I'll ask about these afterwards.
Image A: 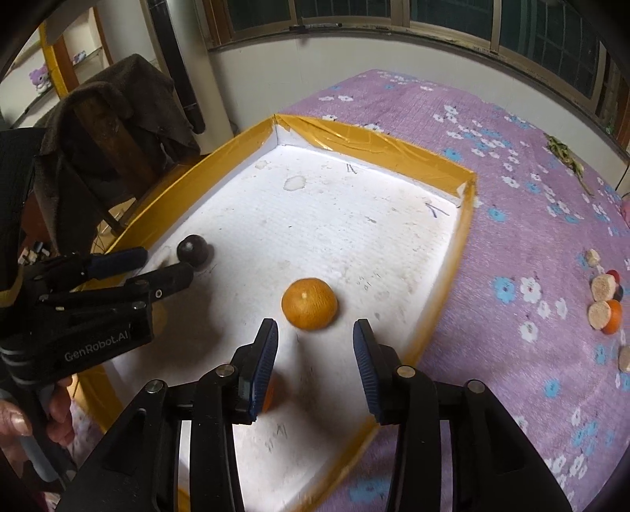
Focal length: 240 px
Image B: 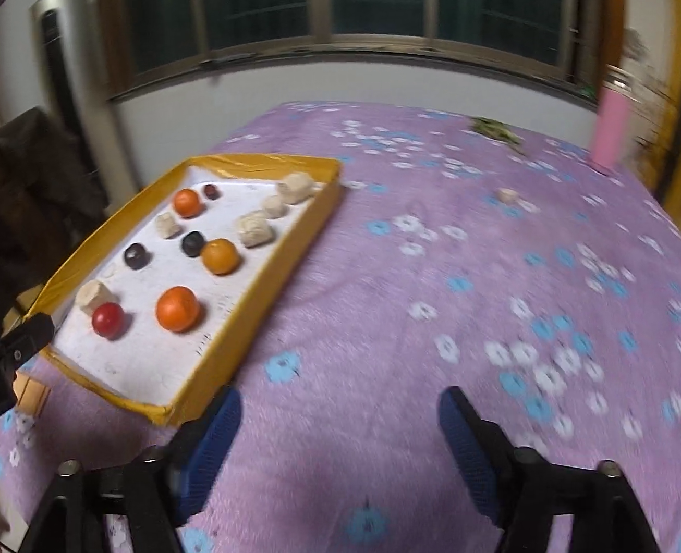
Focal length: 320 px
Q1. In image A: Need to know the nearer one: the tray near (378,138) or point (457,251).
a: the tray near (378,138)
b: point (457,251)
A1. b: point (457,251)

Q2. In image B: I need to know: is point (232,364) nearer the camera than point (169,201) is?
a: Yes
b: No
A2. a: Yes

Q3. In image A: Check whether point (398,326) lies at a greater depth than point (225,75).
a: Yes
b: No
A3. b: No

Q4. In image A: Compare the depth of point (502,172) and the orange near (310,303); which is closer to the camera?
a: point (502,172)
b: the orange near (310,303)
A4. b: the orange near (310,303)

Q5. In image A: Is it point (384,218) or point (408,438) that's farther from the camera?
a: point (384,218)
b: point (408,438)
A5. a: point (384,218)

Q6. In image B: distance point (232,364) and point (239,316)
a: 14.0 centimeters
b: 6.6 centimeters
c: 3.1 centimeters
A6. c: 3.1 centimeters

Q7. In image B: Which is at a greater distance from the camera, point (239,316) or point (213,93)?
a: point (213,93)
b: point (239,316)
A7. a: point (213,93)

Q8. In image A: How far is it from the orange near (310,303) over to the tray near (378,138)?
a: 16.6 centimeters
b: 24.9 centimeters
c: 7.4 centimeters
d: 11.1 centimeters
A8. a: 16.6 centimeters

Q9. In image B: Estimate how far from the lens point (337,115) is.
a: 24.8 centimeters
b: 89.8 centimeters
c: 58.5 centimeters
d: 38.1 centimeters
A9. c: 58.5 centimeters

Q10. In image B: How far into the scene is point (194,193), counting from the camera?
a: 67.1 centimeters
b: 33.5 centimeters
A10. b: 33.5 centimeters

